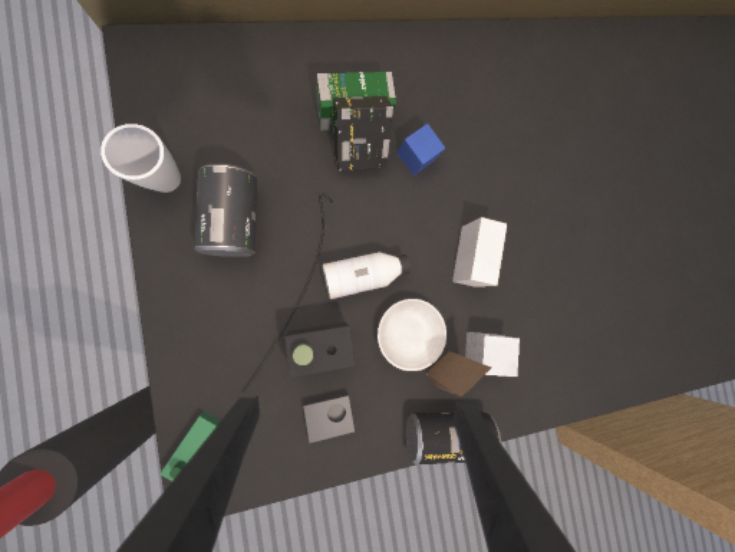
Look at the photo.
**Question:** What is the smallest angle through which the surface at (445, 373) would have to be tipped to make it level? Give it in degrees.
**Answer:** 90°.

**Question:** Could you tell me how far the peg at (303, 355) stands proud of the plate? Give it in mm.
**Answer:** 14 mm.

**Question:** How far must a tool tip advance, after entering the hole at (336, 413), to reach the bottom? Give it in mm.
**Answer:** 12 mm.

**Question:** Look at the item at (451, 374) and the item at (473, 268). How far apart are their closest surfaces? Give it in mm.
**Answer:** 109 mm.

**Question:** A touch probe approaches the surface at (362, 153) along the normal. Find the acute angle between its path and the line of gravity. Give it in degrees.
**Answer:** 54°.

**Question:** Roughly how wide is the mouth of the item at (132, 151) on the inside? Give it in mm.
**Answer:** 59 mm.

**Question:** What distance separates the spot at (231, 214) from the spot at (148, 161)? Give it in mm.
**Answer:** 157 mm.

